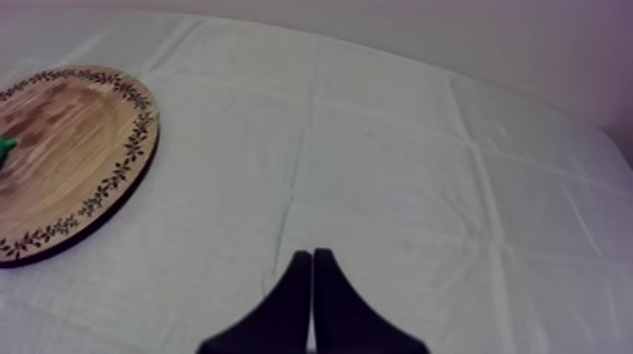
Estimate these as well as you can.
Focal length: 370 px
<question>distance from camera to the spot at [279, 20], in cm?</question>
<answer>approximately 58.1 centimetres</answer>
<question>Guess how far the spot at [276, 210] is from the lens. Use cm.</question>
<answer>approximately 33.0 centimetres</answer>
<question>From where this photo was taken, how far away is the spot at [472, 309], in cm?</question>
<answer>approximately 30.0 centimetres</answer>
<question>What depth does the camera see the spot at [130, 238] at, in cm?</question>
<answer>approximately 27.3 centimetres</answer>
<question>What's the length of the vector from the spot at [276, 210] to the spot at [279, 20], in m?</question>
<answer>approximately 0.393 metres</answer>
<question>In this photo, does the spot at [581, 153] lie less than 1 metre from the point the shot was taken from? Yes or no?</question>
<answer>yes</answer>
